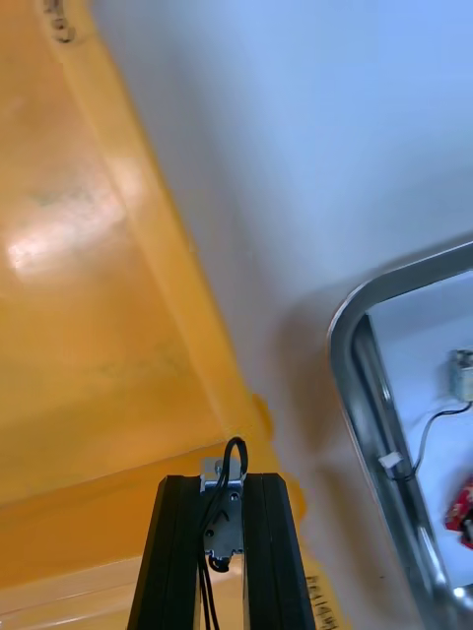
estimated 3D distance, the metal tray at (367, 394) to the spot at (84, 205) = 17.9 centimeters
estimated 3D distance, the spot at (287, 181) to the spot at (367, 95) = 5.3 centimeters
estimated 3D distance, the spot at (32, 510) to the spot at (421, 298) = 27.1 centimeters
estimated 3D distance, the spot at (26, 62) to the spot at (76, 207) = 7.0 centimeters
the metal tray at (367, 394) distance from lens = 20.4 centimeters
